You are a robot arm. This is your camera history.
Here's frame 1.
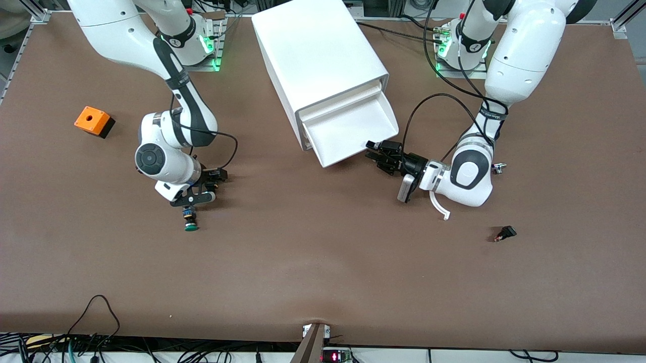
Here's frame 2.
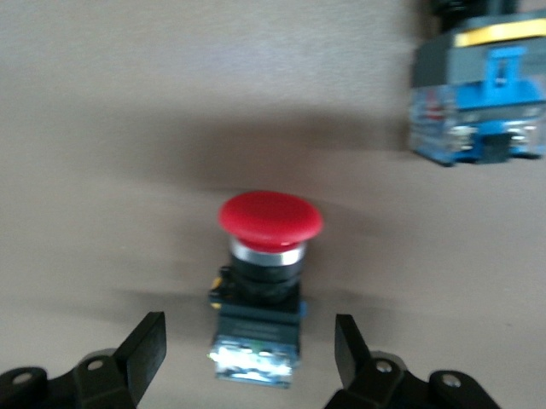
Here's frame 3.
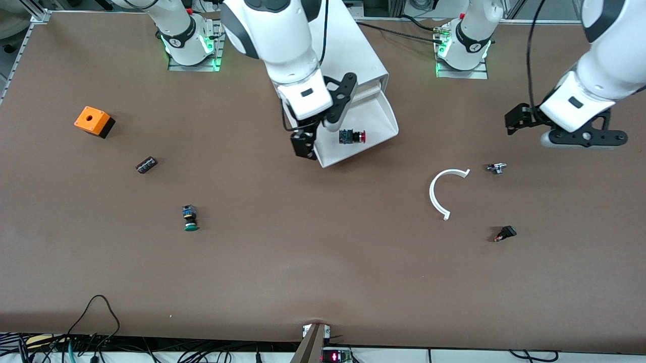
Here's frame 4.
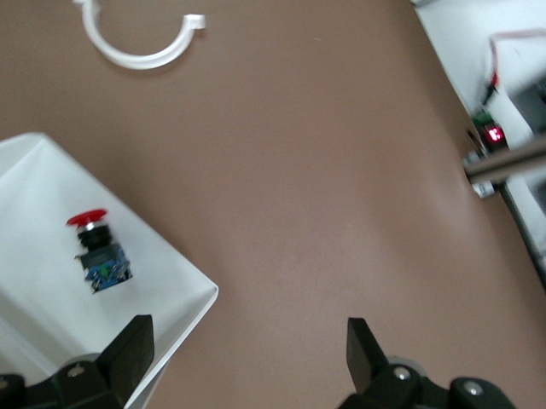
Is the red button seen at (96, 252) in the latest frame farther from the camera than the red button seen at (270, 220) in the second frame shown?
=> yep
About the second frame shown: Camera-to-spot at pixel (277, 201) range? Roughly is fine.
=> 5 in
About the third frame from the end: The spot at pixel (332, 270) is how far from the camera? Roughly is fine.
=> 6 in
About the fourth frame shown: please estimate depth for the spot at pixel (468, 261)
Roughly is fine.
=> 22 in
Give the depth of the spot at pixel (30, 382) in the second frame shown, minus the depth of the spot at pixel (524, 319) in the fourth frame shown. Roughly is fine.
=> -18 in
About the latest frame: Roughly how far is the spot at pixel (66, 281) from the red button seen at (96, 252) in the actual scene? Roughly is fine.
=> 3 in
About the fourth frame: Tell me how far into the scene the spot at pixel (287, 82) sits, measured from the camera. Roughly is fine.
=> 22 in
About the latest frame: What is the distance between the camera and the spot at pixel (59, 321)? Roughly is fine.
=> 14 in
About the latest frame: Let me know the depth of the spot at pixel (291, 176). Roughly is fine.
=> 21 in
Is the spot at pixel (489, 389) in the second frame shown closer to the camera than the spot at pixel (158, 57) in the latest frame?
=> yep
